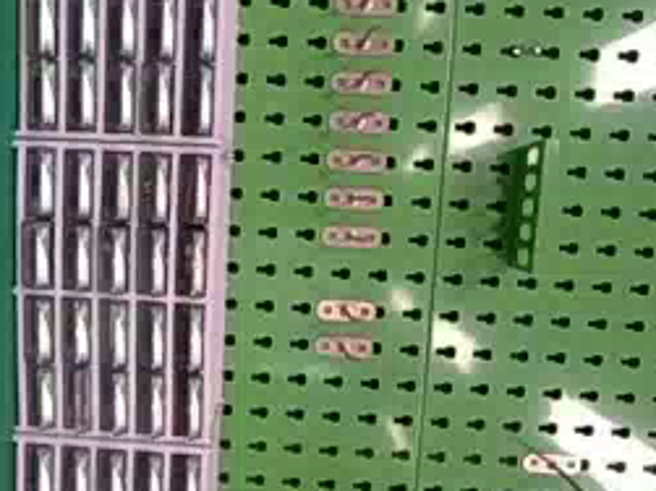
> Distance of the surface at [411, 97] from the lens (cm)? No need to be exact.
76 cm.
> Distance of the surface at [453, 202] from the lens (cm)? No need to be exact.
78 cm.
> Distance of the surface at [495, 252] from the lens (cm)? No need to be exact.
78 cm.
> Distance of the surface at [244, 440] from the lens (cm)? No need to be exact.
77 cm.
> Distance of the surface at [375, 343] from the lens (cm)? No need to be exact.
78 cm.
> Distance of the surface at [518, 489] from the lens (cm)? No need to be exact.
80 cm.
